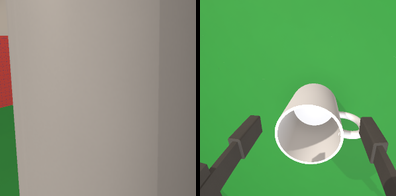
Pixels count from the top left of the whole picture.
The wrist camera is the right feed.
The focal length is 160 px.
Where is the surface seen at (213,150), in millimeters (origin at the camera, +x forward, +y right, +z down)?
(336, -203, 123)

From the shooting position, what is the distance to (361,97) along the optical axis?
0.249m

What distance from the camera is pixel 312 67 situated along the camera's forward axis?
248 millimetres

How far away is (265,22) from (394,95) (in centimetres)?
24.5

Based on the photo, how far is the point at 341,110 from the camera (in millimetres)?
260

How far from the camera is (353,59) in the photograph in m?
0.234

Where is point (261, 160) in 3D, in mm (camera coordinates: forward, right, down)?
(319, -78, 130)

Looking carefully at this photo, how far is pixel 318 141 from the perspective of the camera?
0.220m

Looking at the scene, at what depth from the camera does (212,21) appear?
9.82 inches

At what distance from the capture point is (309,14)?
0.224 m

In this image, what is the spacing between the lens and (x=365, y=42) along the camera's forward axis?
0.223m
